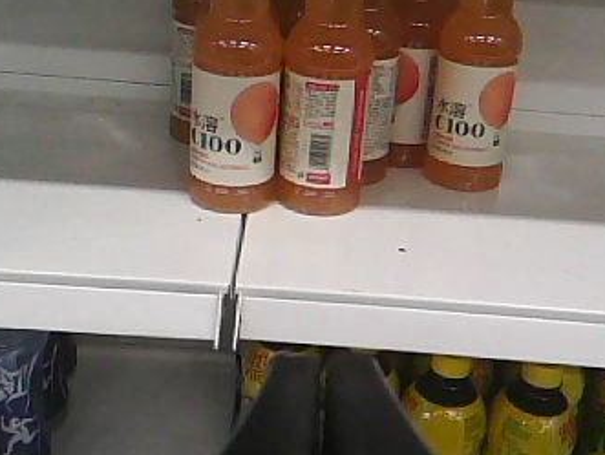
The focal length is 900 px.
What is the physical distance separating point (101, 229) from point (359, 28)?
0.224 meters

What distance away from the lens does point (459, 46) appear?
0.685 meters

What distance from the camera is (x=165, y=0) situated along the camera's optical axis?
82.3cm

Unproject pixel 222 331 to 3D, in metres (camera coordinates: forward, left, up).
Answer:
(0.566, 0.050, -0.065)

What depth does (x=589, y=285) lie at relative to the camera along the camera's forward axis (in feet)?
1.971

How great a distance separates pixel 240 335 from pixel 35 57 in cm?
41.3

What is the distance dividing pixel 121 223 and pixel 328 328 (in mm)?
167

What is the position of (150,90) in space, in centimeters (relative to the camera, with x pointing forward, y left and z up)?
(85.3, 14.3, 12.9)

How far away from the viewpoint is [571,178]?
76.6 cm

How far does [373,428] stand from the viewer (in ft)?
0.314

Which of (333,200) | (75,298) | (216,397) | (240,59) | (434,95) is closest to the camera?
(75,298)

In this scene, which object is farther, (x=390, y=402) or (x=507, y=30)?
(x=507, y=30)

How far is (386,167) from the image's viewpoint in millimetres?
735

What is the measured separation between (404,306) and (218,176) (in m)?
0.171

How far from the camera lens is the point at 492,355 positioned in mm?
572

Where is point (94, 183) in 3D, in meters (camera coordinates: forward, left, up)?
(0.686, 0.157, 0.033)

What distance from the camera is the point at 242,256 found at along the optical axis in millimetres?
601

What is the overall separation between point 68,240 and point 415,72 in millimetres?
301

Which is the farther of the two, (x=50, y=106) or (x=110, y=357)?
(x=110, y=357)

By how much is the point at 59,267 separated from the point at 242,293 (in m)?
0.115

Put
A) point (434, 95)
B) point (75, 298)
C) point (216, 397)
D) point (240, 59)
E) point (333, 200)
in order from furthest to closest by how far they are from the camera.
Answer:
point (216, 397), point (434, 95), point (333, 200), point (240, 59), point (75, 298)

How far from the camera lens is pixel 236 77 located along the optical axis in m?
0.609
